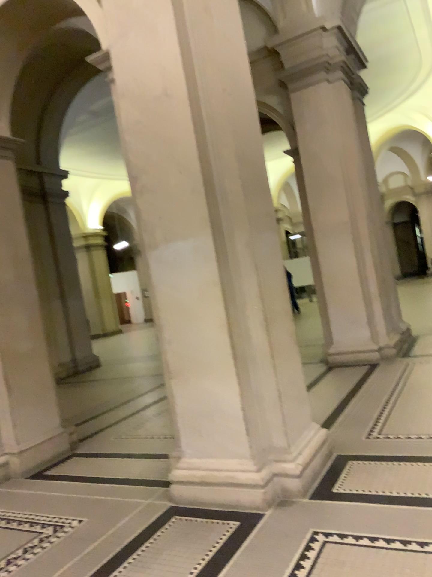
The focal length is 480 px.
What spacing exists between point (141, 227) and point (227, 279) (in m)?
0.73

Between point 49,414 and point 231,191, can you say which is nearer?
point 231,191

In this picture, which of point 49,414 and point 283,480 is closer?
point 283,480

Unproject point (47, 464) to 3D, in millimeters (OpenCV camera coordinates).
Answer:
(-1588, 1721, 4543)

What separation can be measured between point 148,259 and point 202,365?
87 cm

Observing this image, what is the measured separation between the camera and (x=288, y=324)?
342 cm

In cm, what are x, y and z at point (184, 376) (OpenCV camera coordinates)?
(-21, 64, 328)

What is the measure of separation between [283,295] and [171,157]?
1.24 meters

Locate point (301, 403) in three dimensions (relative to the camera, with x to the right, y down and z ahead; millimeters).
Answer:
(596, 833, 3303)

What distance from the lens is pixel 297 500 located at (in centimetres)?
301

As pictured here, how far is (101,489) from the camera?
3727 mm

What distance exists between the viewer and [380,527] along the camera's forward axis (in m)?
2.55

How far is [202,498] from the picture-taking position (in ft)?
10.5

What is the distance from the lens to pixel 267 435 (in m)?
3.12

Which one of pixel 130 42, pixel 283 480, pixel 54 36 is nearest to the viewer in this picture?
pixel 283 480

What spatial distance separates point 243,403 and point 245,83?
2237mm

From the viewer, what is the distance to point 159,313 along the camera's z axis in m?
3.47

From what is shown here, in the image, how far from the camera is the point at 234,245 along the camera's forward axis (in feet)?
10.5

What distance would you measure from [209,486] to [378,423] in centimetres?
165

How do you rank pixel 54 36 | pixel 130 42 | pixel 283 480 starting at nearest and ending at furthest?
pixel 283 480 → pixel 130 42 → pixel 54 36

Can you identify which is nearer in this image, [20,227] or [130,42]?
[130,42]

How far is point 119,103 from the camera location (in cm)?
337

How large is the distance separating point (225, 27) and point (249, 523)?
3.17 m
